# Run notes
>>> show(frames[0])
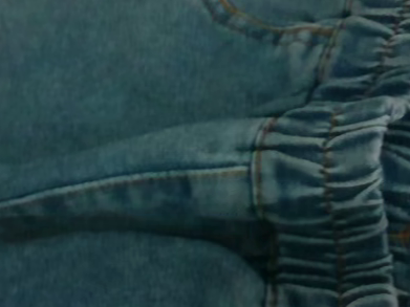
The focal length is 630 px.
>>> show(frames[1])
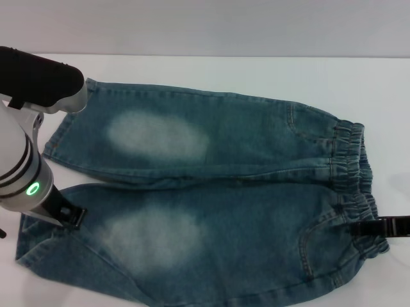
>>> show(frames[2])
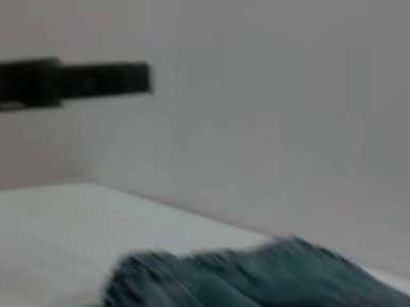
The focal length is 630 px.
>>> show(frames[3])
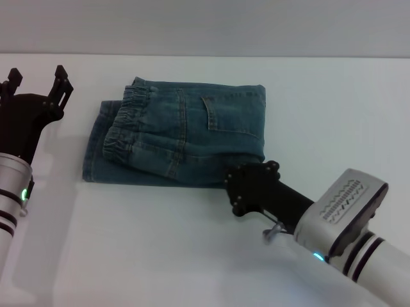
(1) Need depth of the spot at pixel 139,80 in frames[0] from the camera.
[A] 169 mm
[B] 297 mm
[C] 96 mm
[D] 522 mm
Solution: [B]
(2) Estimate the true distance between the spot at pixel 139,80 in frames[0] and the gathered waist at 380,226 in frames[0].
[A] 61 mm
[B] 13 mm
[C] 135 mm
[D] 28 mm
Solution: [C]
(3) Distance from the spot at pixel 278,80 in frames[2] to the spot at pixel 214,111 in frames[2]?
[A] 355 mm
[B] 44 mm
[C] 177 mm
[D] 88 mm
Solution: [D]
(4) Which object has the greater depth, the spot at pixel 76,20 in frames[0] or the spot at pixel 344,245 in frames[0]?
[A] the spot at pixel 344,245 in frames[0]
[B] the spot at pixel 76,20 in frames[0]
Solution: [B]
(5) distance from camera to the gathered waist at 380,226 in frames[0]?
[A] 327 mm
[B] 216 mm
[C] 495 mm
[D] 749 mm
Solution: [B]
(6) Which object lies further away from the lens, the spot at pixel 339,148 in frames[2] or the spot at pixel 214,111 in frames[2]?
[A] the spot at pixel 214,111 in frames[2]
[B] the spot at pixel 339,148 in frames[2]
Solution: [A]
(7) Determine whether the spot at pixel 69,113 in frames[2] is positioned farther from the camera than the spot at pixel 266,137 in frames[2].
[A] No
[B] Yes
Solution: [B]
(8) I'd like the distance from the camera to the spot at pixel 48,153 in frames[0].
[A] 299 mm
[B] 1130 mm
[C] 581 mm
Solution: [A]
